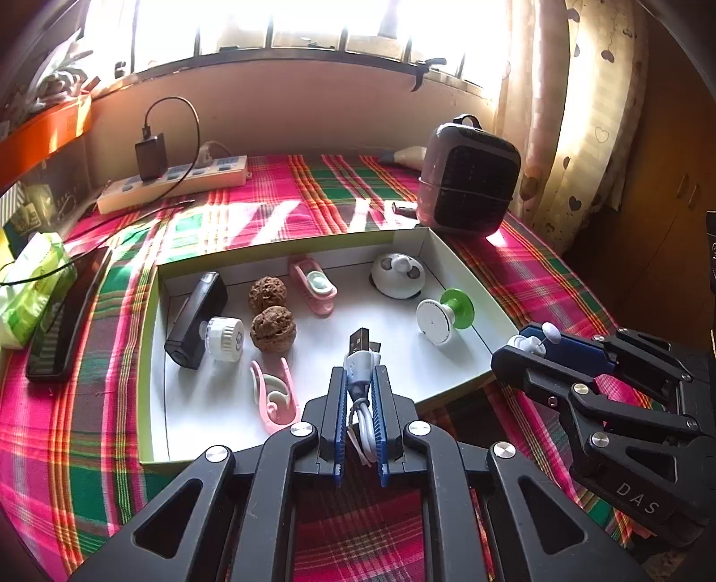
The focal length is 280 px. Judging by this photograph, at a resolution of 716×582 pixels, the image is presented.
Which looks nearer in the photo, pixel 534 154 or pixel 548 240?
pixel 534 154

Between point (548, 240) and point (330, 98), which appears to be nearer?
point (330, 98)

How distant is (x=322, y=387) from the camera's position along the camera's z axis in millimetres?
164

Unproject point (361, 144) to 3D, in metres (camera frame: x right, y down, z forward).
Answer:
(0.009, -0.333, 0.509)

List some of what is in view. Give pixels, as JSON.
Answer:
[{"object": "window", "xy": [286, 27]}]

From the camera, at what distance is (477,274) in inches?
10.69

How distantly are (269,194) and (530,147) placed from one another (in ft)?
1.484

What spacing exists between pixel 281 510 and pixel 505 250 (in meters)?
0.368

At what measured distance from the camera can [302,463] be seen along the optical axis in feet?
0.224

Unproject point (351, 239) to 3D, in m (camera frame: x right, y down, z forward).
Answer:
(-0.005, -0.054, 0.225)

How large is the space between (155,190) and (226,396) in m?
0.332

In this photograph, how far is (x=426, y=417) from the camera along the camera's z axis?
0.159 m

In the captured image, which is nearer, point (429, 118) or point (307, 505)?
point (307, 505)

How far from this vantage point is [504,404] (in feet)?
0.561

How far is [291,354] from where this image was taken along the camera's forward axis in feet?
0.577

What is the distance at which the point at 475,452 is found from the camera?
0.226ft

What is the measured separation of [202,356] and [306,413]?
111 millimetres

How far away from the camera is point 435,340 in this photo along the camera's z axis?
19.2 centimetres
